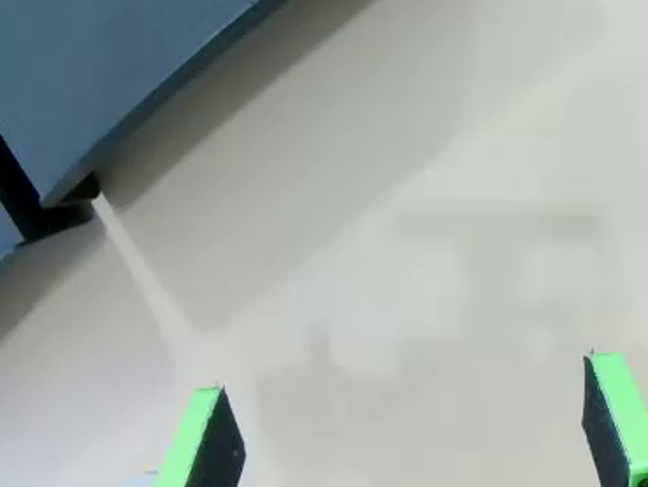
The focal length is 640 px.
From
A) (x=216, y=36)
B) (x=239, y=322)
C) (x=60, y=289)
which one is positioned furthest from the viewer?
(x=60, y=289)

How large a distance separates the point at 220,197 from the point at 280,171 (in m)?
0.03

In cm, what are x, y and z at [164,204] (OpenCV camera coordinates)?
(-7.1, -1.7, 27.8)

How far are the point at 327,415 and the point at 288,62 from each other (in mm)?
148

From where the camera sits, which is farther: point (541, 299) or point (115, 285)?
point (115, 285)

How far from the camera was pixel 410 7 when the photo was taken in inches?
9.92

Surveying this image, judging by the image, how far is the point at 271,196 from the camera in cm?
26.5

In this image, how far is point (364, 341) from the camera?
252 millimetres

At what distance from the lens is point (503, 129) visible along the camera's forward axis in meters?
0.24

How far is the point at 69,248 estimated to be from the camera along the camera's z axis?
0.959 feet

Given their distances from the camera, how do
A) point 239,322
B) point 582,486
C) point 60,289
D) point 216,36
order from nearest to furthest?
point 216,36 < point 582,486 < point 239,322 < point 60,289

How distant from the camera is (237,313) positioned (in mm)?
267

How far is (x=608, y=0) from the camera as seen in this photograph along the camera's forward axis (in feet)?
0.75

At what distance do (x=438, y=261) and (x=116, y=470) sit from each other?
17.9cm

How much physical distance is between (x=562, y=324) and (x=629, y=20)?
0.415 feet

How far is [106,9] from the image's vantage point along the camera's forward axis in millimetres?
210

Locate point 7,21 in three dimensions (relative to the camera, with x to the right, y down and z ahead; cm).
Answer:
(-12.4, -8.2, 21.6)

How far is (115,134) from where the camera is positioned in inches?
8.64

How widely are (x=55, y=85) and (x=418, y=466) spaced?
0.20 metres

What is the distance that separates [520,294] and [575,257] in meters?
0.03

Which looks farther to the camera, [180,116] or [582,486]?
[180,116]

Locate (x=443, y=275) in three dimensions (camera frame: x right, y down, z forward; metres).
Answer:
(0.046, 0.012, 0.245)

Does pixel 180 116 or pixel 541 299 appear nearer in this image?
pixel 541 299
